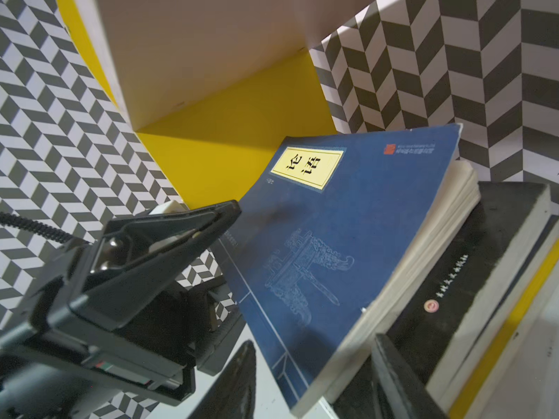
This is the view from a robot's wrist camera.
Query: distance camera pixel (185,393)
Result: Approx. 7.4 centimeters.
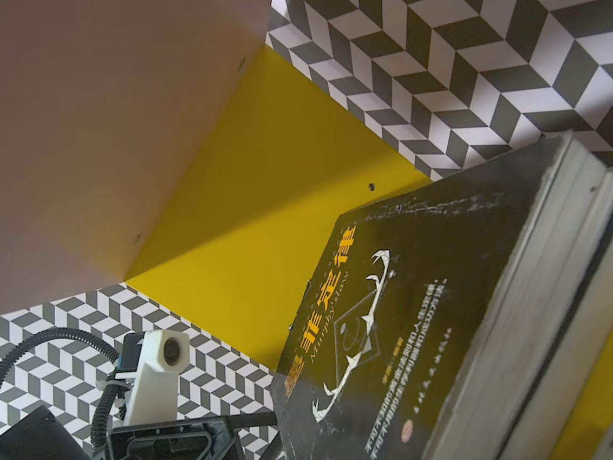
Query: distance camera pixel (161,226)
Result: Approx. 27.1 centimeters.
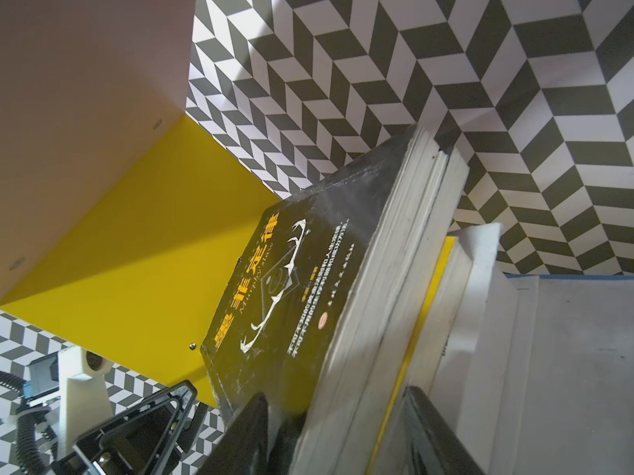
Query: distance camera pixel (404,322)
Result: Approx. 9.8 centimeters.
